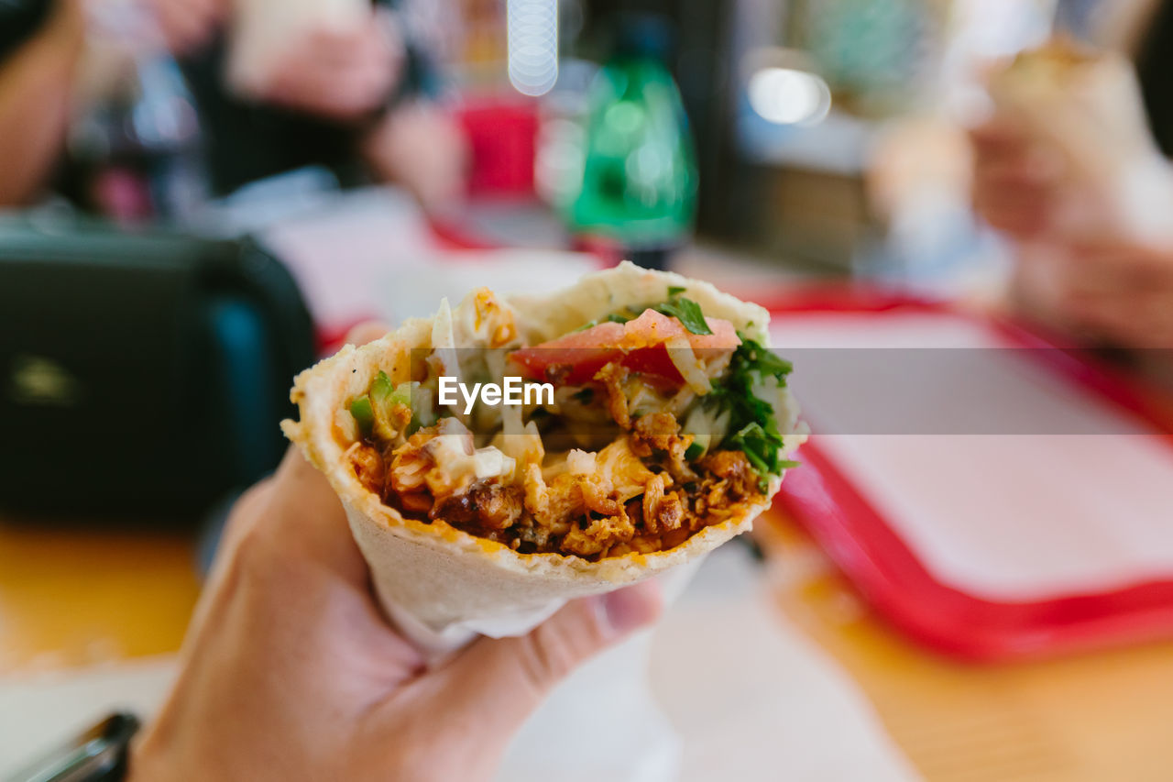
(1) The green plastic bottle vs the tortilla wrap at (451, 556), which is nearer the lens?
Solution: the tortilla wrap
